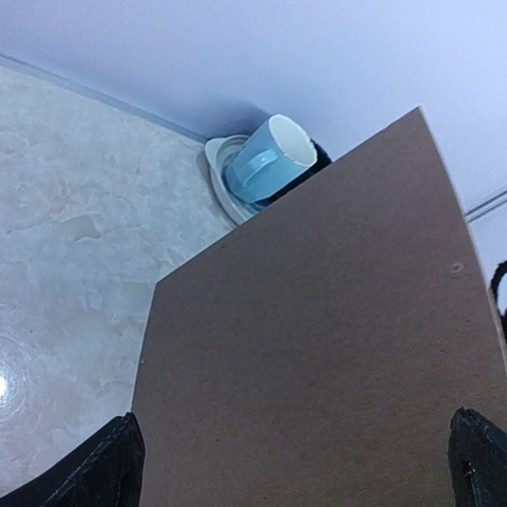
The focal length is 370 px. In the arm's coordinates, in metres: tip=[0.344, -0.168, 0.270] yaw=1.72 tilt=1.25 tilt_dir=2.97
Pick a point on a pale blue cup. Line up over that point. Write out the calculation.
Pale blue cup: pixel (280, 152)
Spot straight below the gripper: (79, 459)
Error right in the picture: about 0.101 m
Error up in the picture: about 0.340 m
Picture right, in the arm's axes = (cos(yaw), sin(yaw)) = (cos(1.72), sin(1.72)) = (-0.149, 0.989)
Picture up, in the arm's axes = (-sin(yaw), cos(yaw)) = (-0.989, -0.149)
Move = error right * picture right + error up * picture up = 0.101 * (-0.149, 0.989) + 0.340 * (-0.989, -0.149) = (-0.351, 0.049) m
Goal = tip + move = (0.344, -0.168) + (-0.351, 0.049) = (-0.007, -0.119) m
Length of the move = sqrt((-0.351)^2 + 0.049^2) = 0.354 m
Lined up before moving (within 0.02 m)? 0.354 >= 0.02, so no
